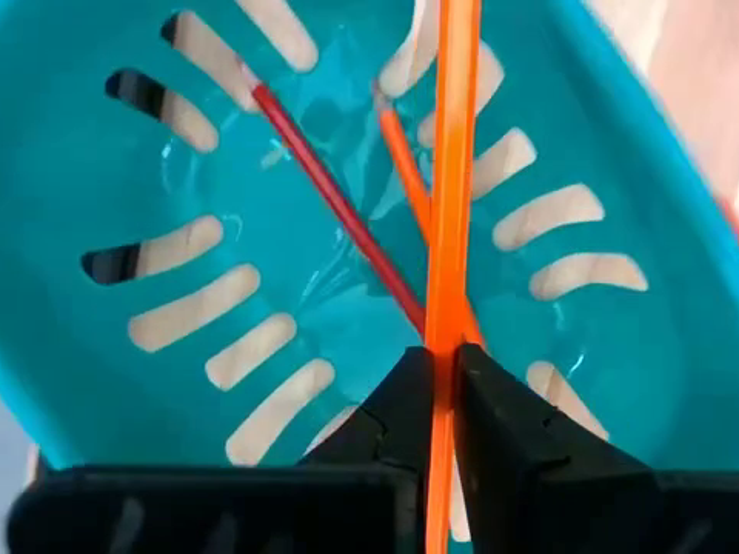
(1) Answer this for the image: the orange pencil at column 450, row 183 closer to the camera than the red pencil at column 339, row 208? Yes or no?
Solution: Yes.
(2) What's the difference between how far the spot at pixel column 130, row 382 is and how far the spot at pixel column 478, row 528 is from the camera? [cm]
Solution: 7.7 centimeters.
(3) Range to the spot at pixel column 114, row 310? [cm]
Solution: 16.9 centimeters.
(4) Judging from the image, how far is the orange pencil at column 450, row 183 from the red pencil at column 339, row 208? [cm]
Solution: 11.5 centimeters.
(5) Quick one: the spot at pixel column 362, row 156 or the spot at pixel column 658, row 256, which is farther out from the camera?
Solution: The spot at pixel column 362, row 156.
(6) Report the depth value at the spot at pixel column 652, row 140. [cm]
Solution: 9.8 centimeters.
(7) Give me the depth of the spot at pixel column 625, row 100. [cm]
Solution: 9.8 centimeters.
